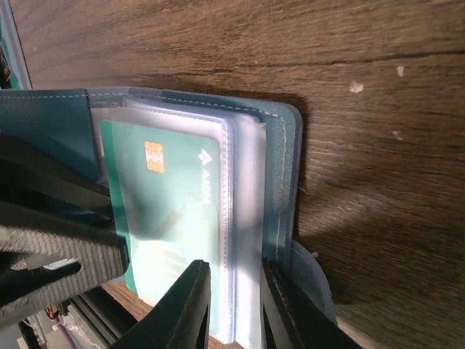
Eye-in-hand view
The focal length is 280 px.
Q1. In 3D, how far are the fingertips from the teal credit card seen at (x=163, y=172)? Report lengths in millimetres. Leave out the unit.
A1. 44

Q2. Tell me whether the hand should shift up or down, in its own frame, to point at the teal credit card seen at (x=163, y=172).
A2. up

